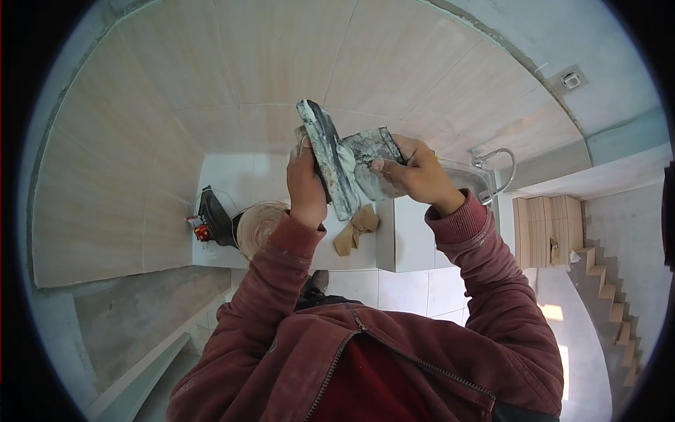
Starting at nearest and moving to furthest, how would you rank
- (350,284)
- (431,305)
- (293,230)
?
(293,230) < (350,284) < (431,305)

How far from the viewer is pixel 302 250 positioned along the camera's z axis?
10.82 inches

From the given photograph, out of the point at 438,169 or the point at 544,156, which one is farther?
the point at 544,156

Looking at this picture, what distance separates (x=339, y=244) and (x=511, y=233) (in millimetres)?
990

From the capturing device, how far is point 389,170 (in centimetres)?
26.0

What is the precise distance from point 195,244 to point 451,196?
954mm

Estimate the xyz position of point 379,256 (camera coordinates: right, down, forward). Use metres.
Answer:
(0.136, 0.180, 0.934)

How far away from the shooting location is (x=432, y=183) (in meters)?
0.236

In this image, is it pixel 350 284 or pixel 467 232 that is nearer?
pixel 467 232

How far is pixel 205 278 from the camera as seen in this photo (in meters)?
0.896

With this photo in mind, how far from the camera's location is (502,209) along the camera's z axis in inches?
39.33

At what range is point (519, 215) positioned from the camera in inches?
70.11

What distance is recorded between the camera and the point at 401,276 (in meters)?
1.760

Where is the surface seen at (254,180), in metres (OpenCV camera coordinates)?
(-0.412, -0.155, 0.882)

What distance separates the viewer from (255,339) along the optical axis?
213 mm

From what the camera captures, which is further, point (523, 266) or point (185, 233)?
point (523, 266)

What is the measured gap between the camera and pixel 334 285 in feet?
5.316

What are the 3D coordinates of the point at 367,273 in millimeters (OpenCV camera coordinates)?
(149, 454, 1657)

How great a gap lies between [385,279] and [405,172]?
162.0 cm

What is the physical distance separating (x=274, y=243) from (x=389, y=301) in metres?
1.692

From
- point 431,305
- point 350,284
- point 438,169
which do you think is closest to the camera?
point 438,169

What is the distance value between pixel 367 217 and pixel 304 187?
2.179ft

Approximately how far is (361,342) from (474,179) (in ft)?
3.705
